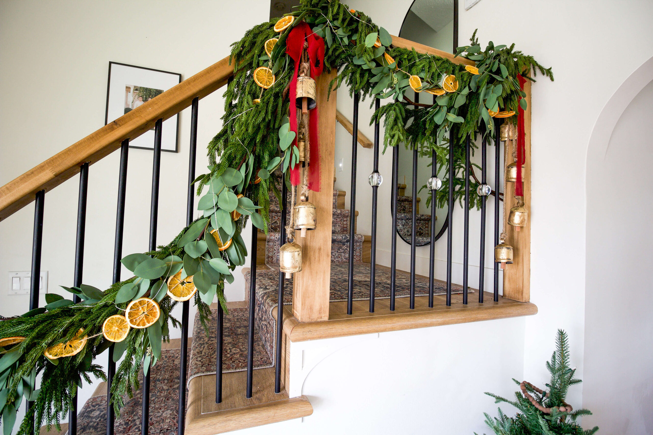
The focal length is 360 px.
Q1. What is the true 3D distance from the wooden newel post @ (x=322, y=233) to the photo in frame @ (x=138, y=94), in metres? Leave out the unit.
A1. 1.713

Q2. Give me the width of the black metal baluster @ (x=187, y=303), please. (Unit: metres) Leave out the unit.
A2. 0.015

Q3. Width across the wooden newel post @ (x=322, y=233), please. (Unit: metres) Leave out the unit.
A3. 0.102

